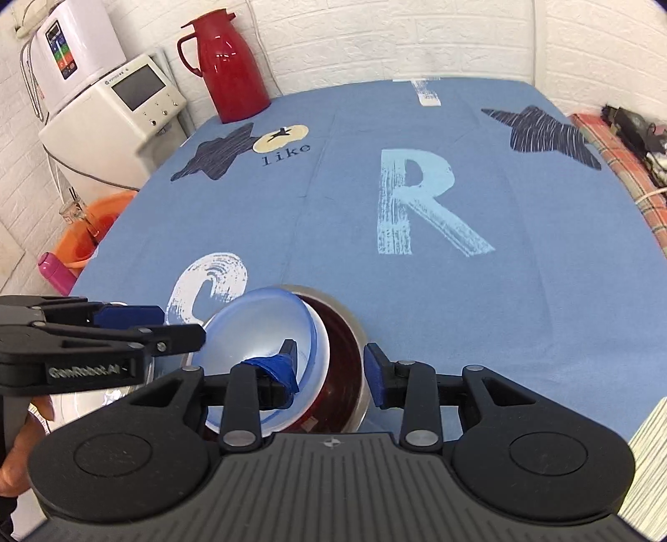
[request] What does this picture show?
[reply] It shows a gripper's black jaws in front of some nested bowls on a table with a printed cloth, with a red jug and white appliances near a white brick-patterned wall.
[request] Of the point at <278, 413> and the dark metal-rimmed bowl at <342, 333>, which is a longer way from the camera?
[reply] dark metal-rimmed bowl at <342, 333>
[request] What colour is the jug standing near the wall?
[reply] Red.
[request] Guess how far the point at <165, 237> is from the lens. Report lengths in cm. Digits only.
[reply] 41.1
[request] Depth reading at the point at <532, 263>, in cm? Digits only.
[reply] 25.2
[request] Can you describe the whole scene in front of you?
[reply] A table covered with a blue cloth printed with letters and dark stars fills most of the view, with a stack of bowls at the near edge by your gripper. A red jug stands at the far left of the table, beside white appliances and an orange container. Behind it all is a white wall with a brick pattern, and another hand-held gripper reaches in from the left.
